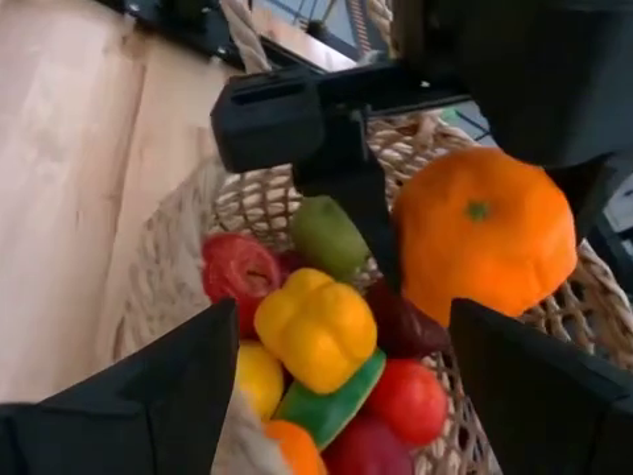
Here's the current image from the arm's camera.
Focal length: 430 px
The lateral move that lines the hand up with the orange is 0.055 m to the right.
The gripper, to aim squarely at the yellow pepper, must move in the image down.
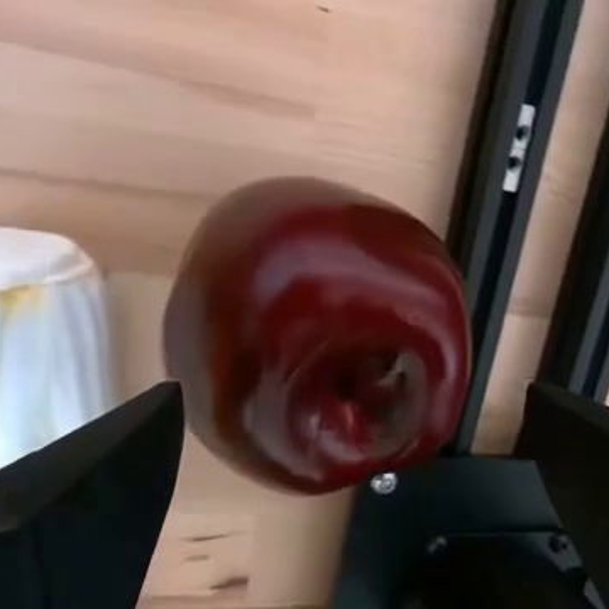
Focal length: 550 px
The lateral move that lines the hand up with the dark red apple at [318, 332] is 0.010 m to the left.
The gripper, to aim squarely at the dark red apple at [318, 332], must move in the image up.
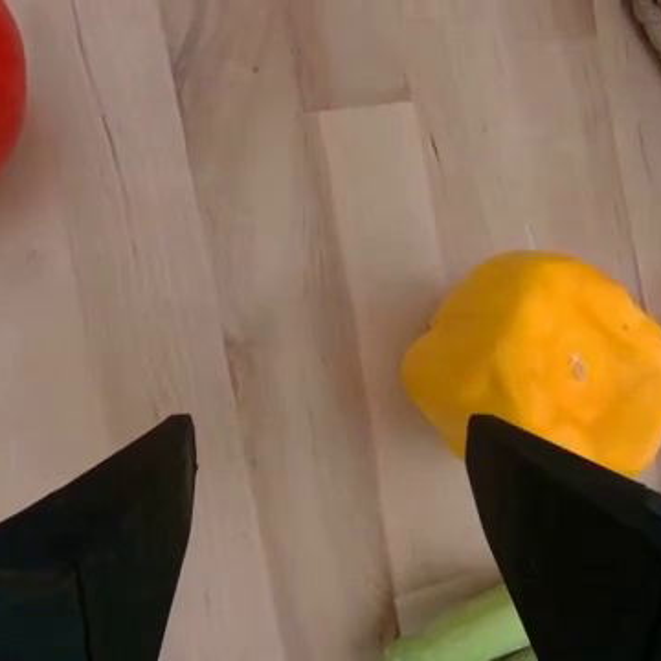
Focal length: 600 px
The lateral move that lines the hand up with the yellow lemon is 0.060 m to the right.
